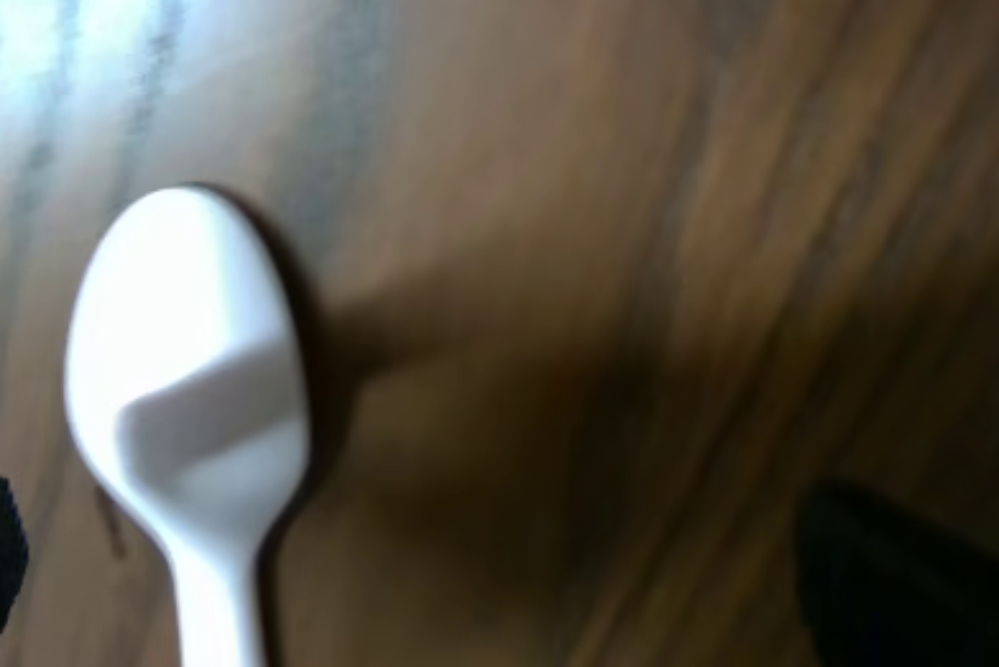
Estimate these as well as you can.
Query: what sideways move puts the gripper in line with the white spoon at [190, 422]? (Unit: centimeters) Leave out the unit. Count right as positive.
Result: -2.8
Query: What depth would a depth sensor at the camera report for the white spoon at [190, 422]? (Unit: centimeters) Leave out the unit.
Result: 11.4
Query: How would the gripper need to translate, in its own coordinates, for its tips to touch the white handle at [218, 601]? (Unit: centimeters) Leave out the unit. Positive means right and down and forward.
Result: -2.7, 3.4, 1.7
